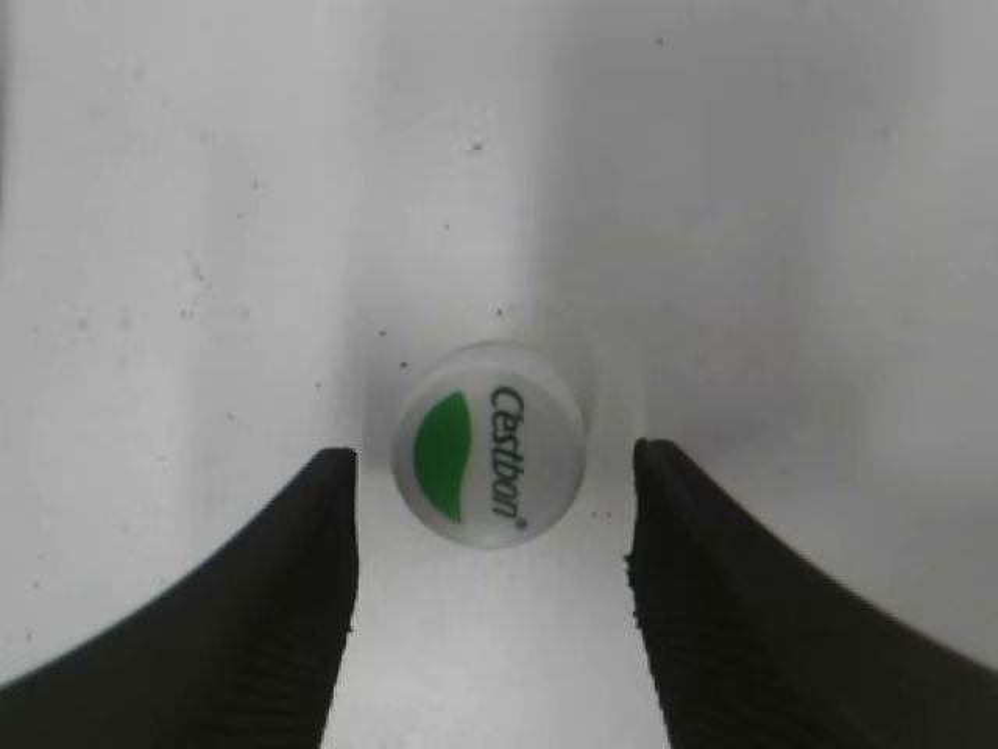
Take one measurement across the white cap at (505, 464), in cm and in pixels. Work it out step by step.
Physical size ≈ 2.9 cm
Endpoints: (422, 381), (560, 518)
Apparent size = √((560 - 422)² + (518 - 381)²) = 194 px
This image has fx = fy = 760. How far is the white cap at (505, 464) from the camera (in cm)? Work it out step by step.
Distance from the camera = focal length × physical size / apparent size = 760 × 2.9 / 194 = 11.4 cm
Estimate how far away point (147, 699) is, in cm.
6.1
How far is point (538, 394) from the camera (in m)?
0.11
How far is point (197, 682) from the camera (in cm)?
6.4
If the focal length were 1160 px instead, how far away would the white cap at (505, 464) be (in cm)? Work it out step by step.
Distance from the camera = focal length × physical size / apparent size = 1160 × 2.9 / 194 = 17.3 cm
